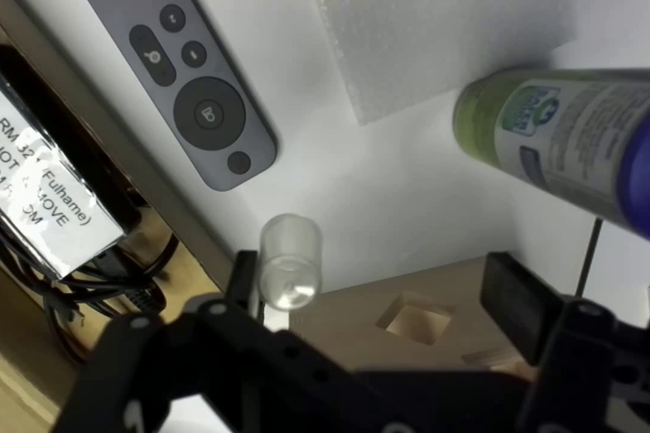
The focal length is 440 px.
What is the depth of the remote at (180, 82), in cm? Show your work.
Actual size ~ 4.7 cm
Edge pixels: (152, 100), (226, 53)
Size in the image = sqrt((226 - 152)**2 + (100 - 53)**2) = 88 px
Depth = focal length * actual size / size in the image = 440 * 4.7 / 88 = 23.5 cm
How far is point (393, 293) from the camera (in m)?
0.260
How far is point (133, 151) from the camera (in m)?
0.241
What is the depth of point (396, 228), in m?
0.266
